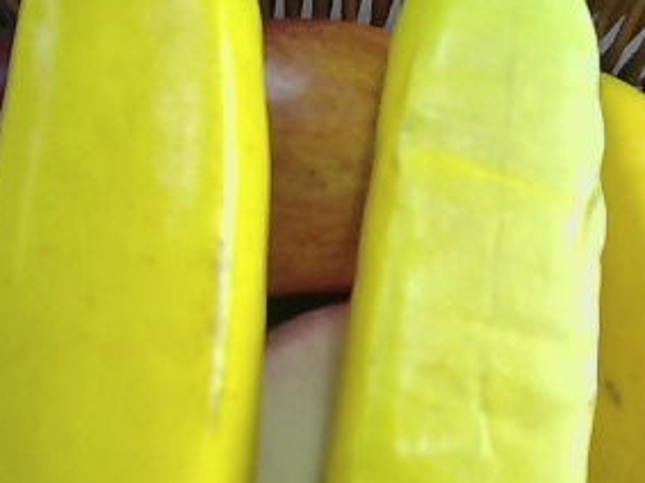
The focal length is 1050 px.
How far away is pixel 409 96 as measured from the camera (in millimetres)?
155

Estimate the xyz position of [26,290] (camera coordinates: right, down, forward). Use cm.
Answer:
(-3.9, 0.6, 13.9)

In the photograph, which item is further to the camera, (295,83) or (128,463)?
(295,83)

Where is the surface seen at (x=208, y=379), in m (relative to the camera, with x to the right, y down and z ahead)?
(-0.015, 0.018, 0.136)

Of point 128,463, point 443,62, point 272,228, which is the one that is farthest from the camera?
point 272,228

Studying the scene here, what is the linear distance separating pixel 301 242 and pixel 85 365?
53 mm

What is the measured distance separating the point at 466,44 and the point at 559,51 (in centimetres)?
1.4

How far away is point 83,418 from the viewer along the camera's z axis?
13.5 cm

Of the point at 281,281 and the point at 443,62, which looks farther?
the point at 281,281

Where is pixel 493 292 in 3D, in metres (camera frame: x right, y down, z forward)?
(0.023, 0.007, 0.145)

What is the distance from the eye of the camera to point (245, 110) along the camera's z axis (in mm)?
146

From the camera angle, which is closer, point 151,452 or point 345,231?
point 151,452

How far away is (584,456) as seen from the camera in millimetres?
146

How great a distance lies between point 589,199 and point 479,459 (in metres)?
0.042

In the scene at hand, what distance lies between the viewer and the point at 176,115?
0.462ft

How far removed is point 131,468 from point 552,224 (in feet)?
0.217

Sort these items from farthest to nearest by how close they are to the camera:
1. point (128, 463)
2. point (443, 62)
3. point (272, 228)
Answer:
point (272, 228) → point (443, 62) → point (128, 463)

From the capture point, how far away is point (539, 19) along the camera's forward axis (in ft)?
0.519

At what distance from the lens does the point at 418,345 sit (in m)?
0.143

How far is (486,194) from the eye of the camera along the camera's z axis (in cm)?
14.8

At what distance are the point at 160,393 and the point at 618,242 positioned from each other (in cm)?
8.7

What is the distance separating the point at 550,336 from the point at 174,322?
51mm

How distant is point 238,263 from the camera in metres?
0.141
